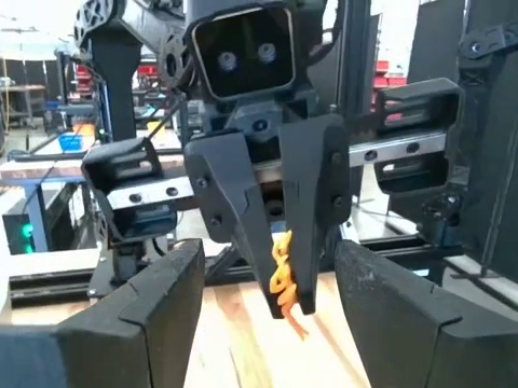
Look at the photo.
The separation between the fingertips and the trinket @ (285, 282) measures 0.012 m.
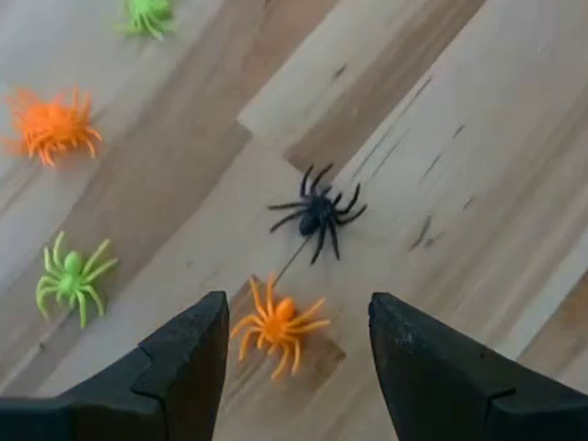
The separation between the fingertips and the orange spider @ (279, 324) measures 0.044 m.
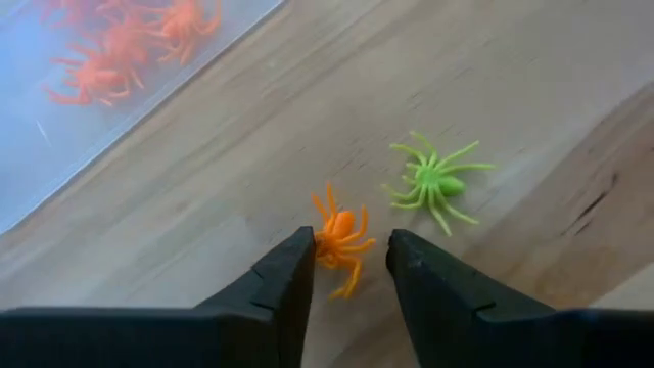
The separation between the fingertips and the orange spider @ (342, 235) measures 0.006 m.
